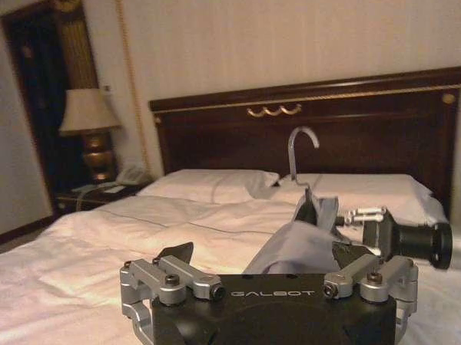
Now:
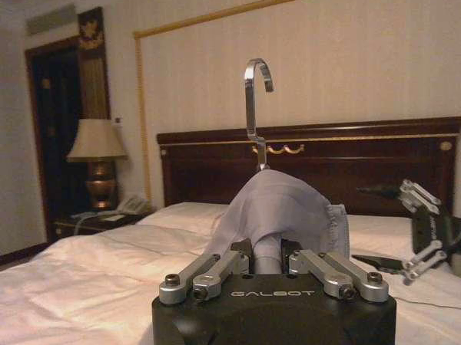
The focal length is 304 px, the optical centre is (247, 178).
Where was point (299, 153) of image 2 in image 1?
[296, 114]
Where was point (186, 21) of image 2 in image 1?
out of view
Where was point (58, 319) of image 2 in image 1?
[68, 296]
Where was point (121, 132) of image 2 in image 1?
[112, 100]
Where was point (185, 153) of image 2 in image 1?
[180, 120]
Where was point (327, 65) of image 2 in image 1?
[323, 16]
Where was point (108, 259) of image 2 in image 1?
[111, 234]
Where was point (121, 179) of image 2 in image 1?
[117, 150]
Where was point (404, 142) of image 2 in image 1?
[405, 96]
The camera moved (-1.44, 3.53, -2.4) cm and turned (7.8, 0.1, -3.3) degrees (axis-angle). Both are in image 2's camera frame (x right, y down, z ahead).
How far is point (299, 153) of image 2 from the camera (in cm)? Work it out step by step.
Same point in image 1: (296, 114)
Lens distortion: small
With the camera's turn undone = (296, 114) rotated by (-7.8, -0.1, 3.3) degrees = (297, 159)
Disparity in y = 159 − 153 = 6 px, too small to triangulate
Estimated depth ≈ 188.1 cm
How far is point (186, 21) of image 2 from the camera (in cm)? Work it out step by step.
Same point in image 1: out of view, so can't triangulate
Estimated depth ≈ 218.8 cm
